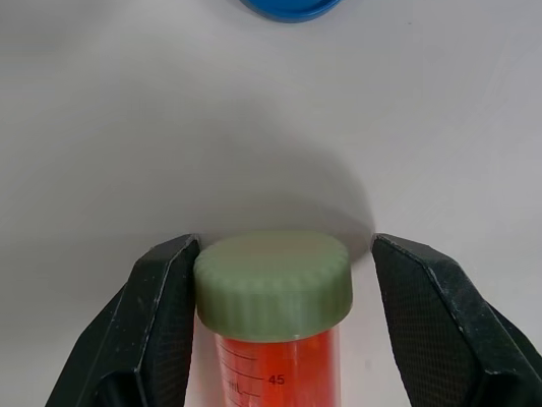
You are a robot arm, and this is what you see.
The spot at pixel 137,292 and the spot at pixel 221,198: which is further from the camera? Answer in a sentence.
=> The spot at pixel 221,198 is further away.
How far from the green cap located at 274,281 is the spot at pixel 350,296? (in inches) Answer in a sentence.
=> They're about 0.9 in apart.
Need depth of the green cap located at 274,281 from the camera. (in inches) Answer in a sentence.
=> The camera is 3.2 in from the green cap located at 274,281.
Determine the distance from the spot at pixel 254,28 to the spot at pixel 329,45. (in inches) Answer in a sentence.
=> My estimate is 0.7 in.
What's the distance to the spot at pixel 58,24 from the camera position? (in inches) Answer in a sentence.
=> It's about 3.6 in away.
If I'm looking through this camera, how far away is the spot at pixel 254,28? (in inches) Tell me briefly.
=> Depth: 3.8 in.
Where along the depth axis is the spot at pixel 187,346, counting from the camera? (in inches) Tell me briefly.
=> About 3.5 in from the camera.
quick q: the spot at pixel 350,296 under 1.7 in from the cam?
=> No
